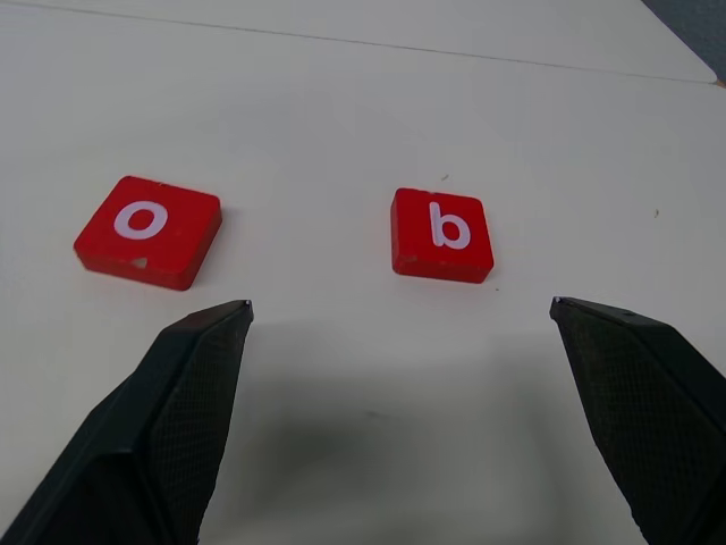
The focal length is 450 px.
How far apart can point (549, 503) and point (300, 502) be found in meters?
0.06

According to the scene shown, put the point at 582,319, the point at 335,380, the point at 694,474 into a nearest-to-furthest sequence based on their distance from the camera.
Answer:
the point at 694,474
the point at 582,319
the point at 335,380

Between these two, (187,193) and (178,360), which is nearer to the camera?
(178,360)

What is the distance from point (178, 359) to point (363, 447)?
65mm

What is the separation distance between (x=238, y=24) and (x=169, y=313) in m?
0.17

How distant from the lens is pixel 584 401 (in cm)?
8.9

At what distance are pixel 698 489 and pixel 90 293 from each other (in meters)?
0.14

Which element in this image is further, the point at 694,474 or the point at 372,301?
the point at 372,301

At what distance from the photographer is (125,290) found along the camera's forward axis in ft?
0.42

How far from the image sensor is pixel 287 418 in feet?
0.38

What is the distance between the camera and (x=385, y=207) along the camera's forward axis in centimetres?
17.1

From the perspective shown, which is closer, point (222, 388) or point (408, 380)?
point (222, 388)

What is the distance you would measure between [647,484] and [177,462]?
2.85 inches

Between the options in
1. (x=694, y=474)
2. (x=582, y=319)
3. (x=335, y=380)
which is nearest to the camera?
(x=694, y=474)

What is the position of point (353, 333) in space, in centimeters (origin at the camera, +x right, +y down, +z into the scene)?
(-0.1, 1.9, 13.6)

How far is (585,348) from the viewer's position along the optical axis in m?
0.09

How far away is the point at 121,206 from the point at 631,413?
5.37 inches

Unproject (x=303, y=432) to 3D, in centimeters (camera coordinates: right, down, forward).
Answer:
(-1.3, 4.0, 11.3)

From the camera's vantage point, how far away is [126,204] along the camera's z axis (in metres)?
0.13

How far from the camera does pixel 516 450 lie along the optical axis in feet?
0.40

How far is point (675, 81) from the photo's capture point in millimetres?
294

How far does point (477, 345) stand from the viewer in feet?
0.47

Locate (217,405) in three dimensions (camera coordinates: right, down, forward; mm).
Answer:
(-25, 24, 79)
